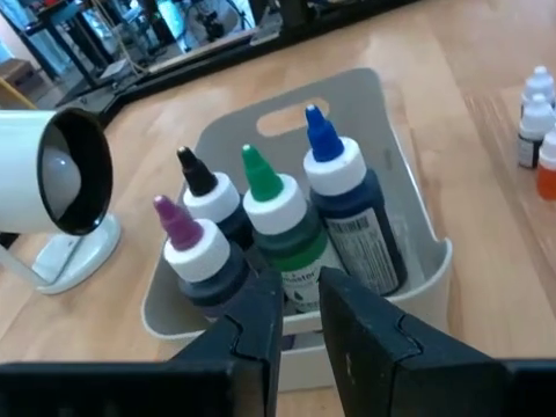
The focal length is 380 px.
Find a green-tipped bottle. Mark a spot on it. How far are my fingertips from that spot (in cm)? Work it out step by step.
Where the fingertips would meet: pixel (297, 278), depth ≈ 11.0 cm
Green-tipped bottle: pixel (291, 238), depth ≈ 17.1 cm
Ahead = object depth − fingertip depth = 17.1 − 11.0 = 6.1 cm
Right of the fingertips ≈ 0.3 cm
Down from the fingertips ≈ -0.8 cm
Straight-line distance = √(ahead² + right² + down²) = √(6.1² + 0.3² + (-0.8)²) = 6.2 cm
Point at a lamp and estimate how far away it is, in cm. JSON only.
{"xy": [0, 169], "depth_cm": 27.3}
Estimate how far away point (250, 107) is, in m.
0.30
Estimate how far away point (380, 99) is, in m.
0.26
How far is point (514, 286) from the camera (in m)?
0.20
